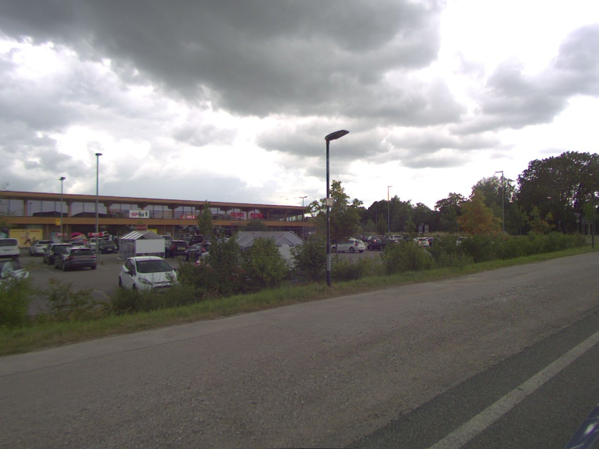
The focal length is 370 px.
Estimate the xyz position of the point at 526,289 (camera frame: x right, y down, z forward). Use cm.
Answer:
(563, 156, 906)

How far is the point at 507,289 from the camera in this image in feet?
30.2

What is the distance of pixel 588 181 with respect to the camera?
67376 millimetres

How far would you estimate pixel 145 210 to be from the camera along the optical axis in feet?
205

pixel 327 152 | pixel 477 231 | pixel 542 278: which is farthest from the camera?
pixel 477 231

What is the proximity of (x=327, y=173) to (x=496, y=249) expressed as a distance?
17.7 meters

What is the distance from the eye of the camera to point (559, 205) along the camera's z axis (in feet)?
234

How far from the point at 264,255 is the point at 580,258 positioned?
15769mm

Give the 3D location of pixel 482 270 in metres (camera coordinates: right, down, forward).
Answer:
(6.80, 1.65, 13.67)

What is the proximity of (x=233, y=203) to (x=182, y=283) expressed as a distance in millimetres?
70559

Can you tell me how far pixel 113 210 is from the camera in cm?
6736

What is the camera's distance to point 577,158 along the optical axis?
70329mm

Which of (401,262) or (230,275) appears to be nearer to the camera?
(230,275)

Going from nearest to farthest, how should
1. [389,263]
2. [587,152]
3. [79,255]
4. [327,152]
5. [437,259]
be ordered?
[327,152] → [389,263] → [437,259] → [79,255] → [587,152]

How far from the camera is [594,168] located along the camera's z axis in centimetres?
7345

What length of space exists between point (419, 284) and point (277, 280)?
438 centimetres

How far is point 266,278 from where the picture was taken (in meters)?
11.7

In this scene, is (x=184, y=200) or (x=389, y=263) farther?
(x=184, y=200)

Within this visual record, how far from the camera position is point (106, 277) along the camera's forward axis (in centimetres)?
2007

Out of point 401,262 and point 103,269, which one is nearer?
point 401,262

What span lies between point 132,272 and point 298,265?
6573 millimetres

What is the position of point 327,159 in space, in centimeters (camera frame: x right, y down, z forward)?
(75, -171, 1003)

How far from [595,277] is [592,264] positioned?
17.2 feet
